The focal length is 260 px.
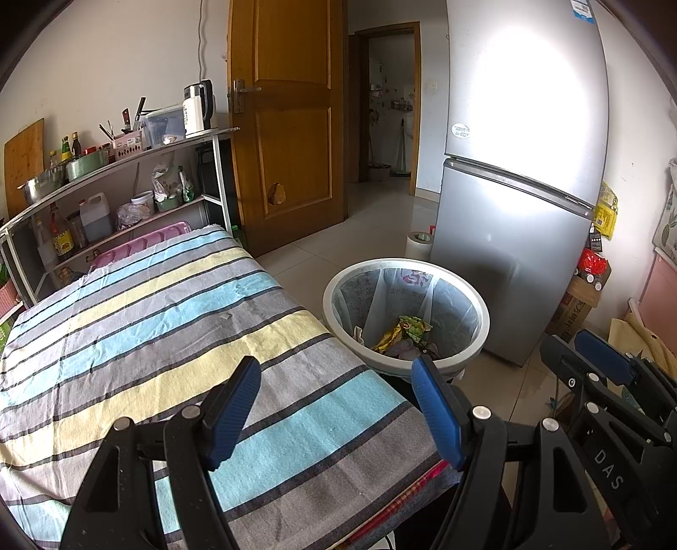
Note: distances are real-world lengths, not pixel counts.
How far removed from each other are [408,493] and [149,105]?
5.399ft

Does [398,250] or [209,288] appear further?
[398,250]

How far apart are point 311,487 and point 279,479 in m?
0.022

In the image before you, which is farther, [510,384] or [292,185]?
[292,185]

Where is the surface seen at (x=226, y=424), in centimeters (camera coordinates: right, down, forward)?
(-3.5, 4.3, 7.1)

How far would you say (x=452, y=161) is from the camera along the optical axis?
2.137 feet

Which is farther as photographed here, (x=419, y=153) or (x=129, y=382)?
(x=419, y=153)

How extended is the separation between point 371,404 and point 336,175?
5.343ft

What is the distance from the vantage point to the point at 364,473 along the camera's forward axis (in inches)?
5.55

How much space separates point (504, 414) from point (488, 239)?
54.5cm

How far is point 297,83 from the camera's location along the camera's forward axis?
3.473 feet

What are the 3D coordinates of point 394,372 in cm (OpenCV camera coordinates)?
(6.5, 8.8, 26.6)

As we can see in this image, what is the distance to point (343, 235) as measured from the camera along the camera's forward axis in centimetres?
164.8

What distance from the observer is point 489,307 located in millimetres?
742

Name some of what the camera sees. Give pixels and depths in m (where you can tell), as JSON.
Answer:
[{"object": "silver fridge", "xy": [521, 169], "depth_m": 0.495}, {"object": "striped tablecloth", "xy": [140, 322], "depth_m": 0.259}, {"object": "round white trash bin", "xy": [339, 292], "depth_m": 0.402}, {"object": "metal shelf", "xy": [119, 163]}, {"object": "brown door", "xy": [288, 119], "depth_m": 1.149}]

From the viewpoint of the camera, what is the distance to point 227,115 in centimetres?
97.6

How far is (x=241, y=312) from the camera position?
27.8 cm

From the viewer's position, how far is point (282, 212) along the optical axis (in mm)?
1408
